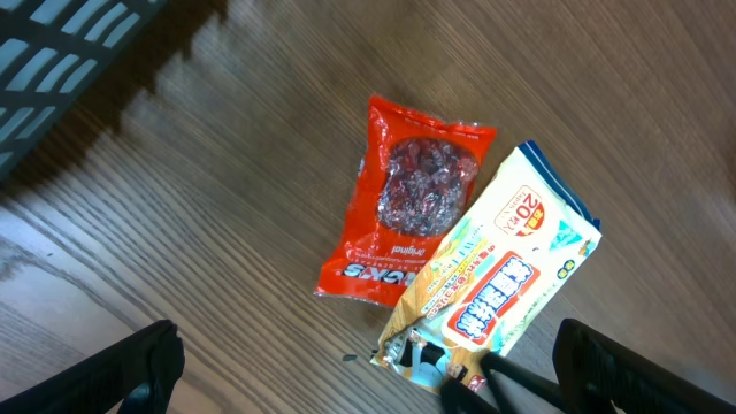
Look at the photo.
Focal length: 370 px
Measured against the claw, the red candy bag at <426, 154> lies right.
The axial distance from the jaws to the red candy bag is 20 cm.
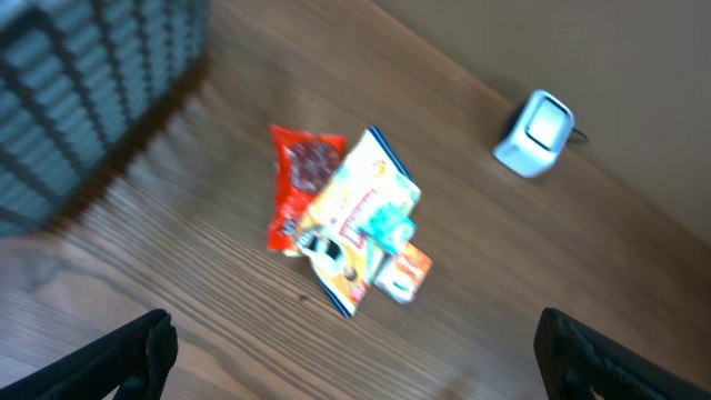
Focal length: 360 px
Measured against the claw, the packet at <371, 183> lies right.
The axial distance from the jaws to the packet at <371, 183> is 38 cm.
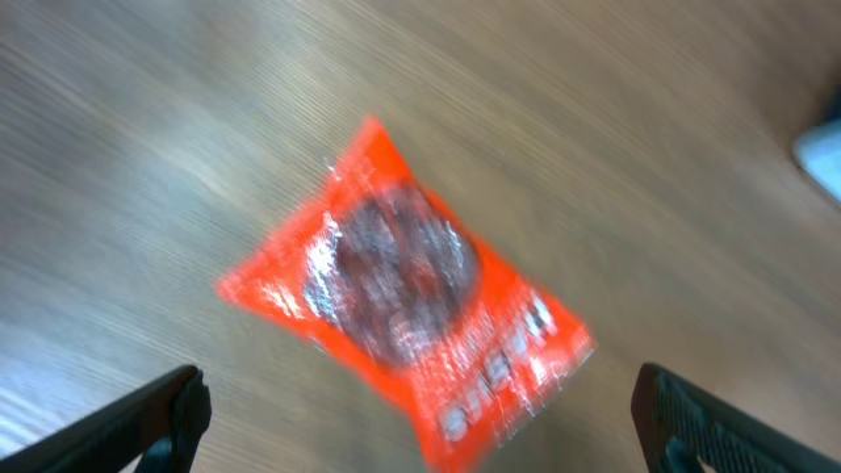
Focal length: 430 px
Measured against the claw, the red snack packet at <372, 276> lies left.
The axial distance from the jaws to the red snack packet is 13 cm.
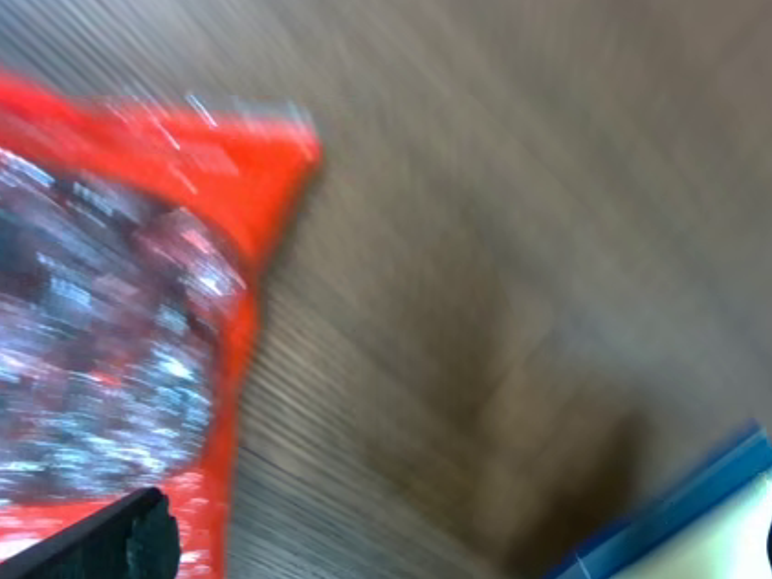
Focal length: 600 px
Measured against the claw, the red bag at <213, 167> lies left.
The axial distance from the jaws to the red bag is 6 cm.
